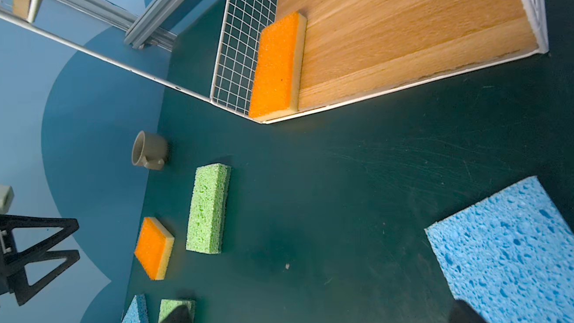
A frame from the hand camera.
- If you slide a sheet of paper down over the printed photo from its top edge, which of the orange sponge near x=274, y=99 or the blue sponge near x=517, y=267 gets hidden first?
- The orange sponge
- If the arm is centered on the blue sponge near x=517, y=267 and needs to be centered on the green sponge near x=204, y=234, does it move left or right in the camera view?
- Left
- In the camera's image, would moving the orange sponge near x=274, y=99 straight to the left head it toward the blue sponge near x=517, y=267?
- No
